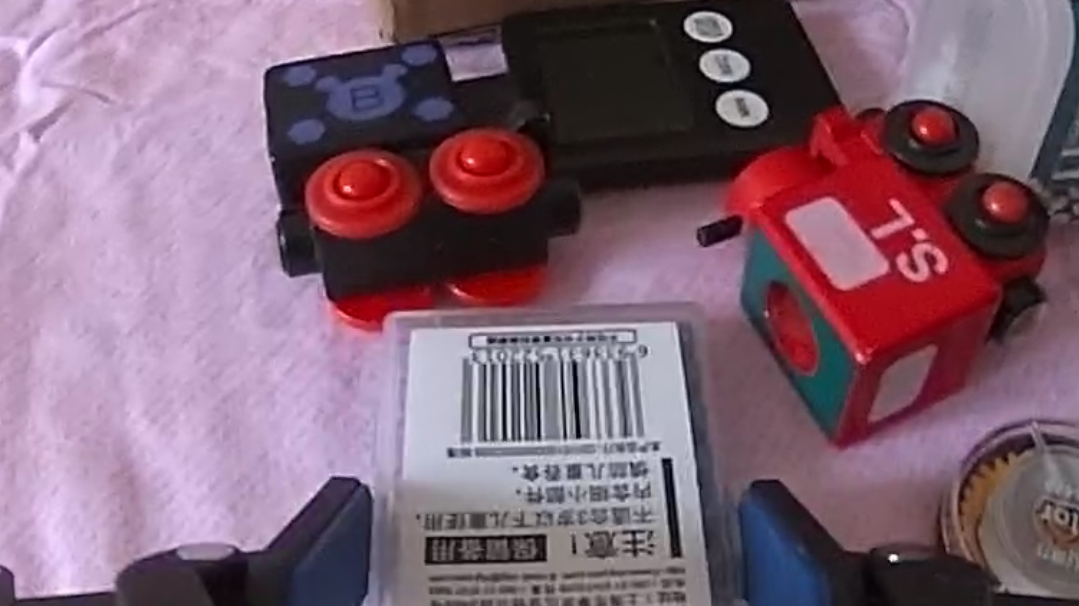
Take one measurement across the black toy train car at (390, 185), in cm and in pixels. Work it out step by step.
Physical size ≈ 4.7 cm
Edge pixels: (280, 203), (549, 161)
Size in pixels = √((549 - 280)² + (203 - 161)²) = 272 px
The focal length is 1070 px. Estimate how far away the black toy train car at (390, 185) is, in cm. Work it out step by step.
Depth = focal length · physical size / size in pixels = 1070 · 4.7 / 272 = 18.5 cm
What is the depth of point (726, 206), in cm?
19.3
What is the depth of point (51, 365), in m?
0.184
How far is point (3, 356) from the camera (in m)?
0.184
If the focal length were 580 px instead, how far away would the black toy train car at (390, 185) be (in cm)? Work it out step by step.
Depth = focal length · physical size / size in pixels = 580 · 4.7 / 272 = 10.0 cm
